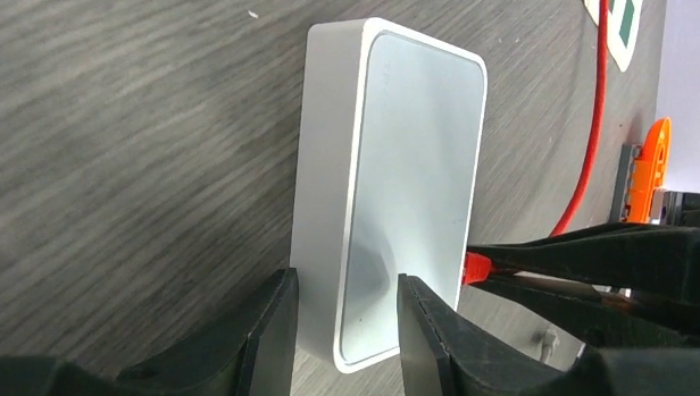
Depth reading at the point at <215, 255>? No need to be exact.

The distance between the lens and the point at <215, 255> is 0.13 m.

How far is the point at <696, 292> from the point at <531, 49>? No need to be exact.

A straight line from the point at <696, 292> to the point at <531, 49> would be 0.17 m long.

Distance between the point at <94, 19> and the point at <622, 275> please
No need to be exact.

distance from the point at <94, 19> to the point at <622, 275> is roughly 0.18 m

